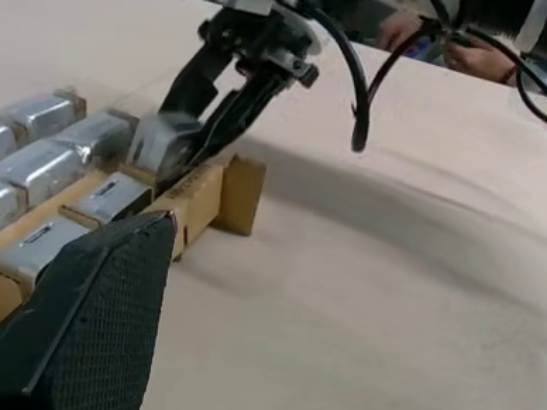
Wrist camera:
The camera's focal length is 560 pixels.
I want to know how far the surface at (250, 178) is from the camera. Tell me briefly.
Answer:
Around 337 millimetres.
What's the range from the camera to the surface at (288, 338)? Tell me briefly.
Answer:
Somewhere near 291 millimetres.
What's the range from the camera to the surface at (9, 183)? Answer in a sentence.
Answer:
It's 286 millimetres away.
